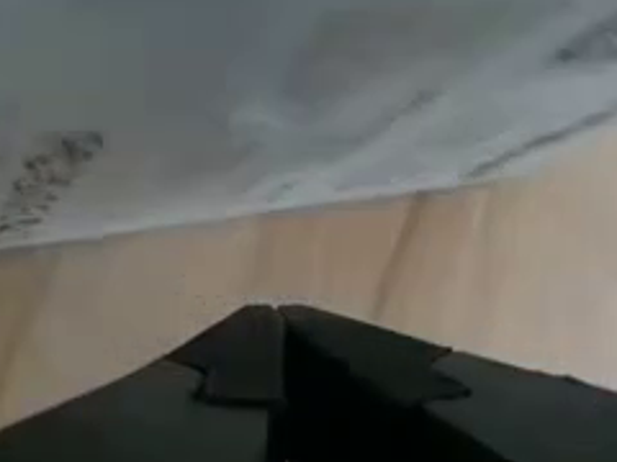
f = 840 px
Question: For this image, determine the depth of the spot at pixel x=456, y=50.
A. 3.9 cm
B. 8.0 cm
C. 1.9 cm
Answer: B.

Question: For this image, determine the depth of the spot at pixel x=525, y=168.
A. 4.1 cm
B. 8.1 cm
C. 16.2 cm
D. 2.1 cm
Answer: C.

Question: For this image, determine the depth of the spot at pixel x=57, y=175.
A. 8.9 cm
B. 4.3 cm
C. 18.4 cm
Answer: A.

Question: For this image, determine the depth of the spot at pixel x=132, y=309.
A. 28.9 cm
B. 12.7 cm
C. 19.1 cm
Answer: B.

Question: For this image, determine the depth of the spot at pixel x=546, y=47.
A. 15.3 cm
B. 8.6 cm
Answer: B.

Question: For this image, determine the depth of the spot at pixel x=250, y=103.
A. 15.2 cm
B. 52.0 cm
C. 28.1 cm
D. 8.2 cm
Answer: D.

